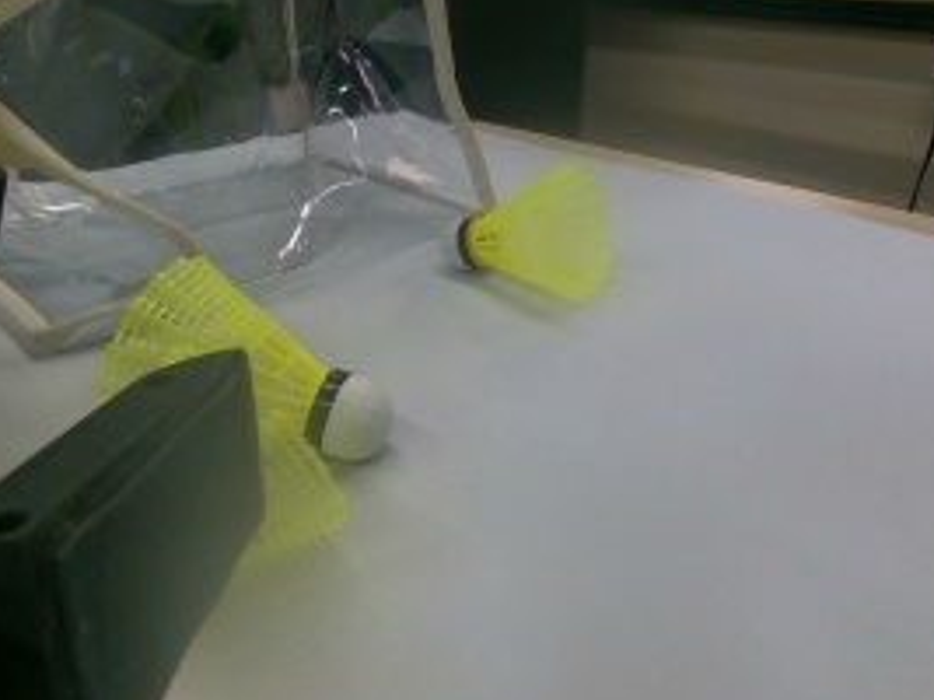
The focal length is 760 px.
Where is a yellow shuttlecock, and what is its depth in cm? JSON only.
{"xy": [540, 239], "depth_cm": 34.6}
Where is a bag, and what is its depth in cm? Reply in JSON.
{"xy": [183, 54], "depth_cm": 31.8}
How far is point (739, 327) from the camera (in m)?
0.328
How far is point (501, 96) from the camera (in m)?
1.249
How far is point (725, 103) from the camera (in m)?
1.648
